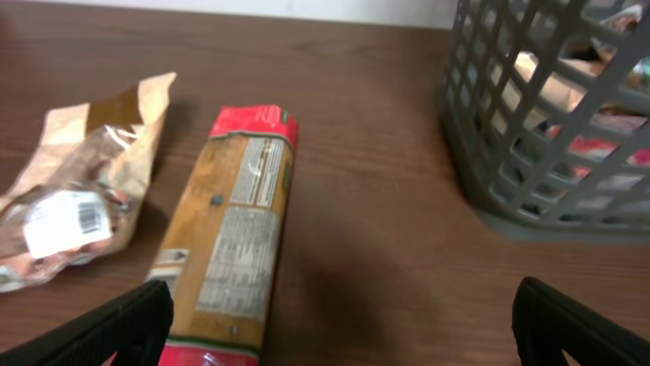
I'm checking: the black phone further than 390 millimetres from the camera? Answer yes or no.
There isn't a black phone in this view.
